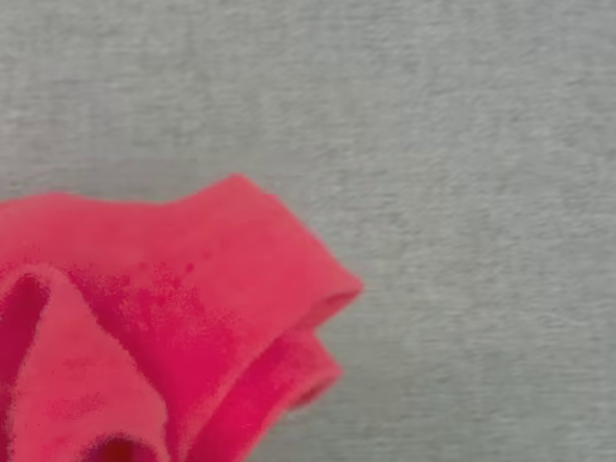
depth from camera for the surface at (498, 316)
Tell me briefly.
Close to 17.9 cm.
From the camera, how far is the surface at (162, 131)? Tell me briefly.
About 16.9 cm.
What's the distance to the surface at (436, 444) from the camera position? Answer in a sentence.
The depth is 16.8 cm.
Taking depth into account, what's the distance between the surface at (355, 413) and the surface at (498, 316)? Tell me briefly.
4.2 cm or so.
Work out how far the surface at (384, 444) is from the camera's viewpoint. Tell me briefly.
16.5 cm.
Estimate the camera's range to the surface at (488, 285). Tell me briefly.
Approximately 18.1 cm.
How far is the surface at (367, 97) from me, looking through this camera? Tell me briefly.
18.5 cm from the camera.
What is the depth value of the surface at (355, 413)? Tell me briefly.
Estimated at 16.5 cm.
